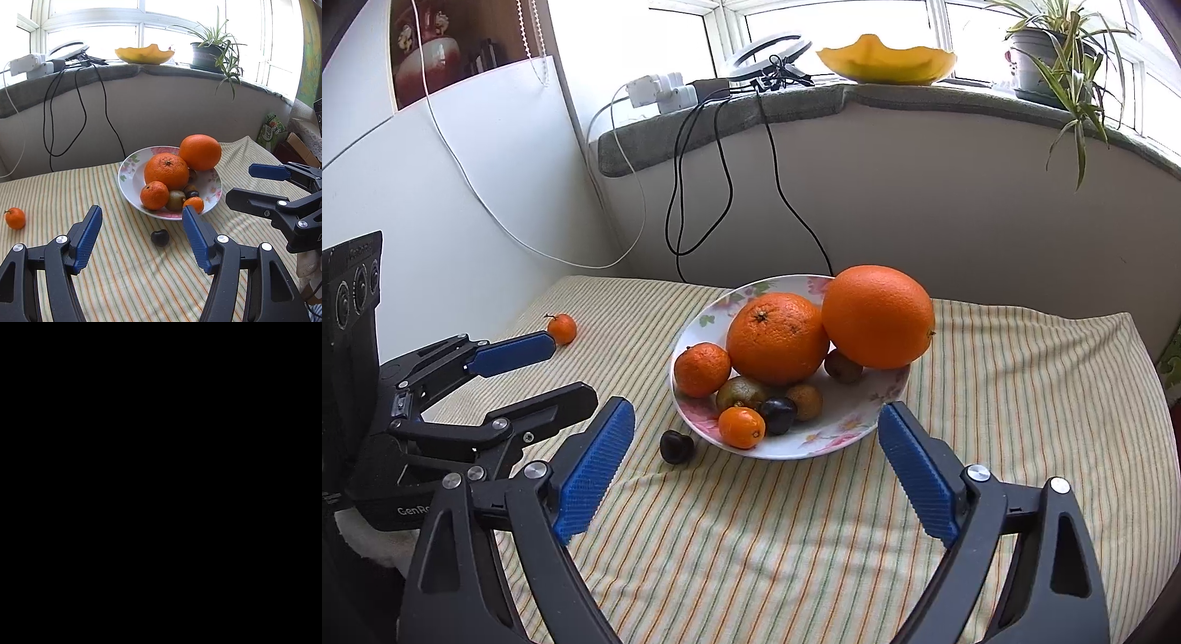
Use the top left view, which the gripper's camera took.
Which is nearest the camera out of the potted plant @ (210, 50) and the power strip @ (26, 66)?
the power strip
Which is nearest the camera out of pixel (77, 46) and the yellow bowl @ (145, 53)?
the yellow bowl @ (145, 53)
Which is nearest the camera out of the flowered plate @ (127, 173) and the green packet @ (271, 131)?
the flowered plate
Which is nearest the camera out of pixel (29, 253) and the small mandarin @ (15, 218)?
pixel (29, 253)
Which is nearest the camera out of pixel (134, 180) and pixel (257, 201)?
pixel (257, 201)
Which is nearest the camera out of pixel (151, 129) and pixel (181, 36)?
pixel (151, 129)
